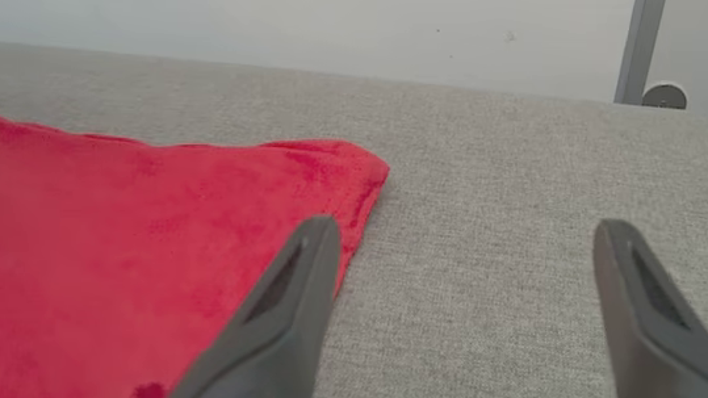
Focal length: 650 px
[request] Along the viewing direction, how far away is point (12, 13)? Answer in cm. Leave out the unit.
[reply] 63.5
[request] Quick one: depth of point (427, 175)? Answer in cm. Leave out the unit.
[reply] 28.4
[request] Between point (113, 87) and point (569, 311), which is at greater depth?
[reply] point (113, 87)
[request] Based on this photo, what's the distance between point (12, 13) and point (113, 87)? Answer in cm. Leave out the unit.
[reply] 34.4
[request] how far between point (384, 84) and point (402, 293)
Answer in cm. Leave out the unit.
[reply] 16.5
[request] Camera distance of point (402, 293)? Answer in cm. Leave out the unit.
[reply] 22.9
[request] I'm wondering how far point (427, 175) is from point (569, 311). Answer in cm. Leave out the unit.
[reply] 9.1
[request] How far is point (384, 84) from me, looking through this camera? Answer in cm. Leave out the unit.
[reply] 36.2
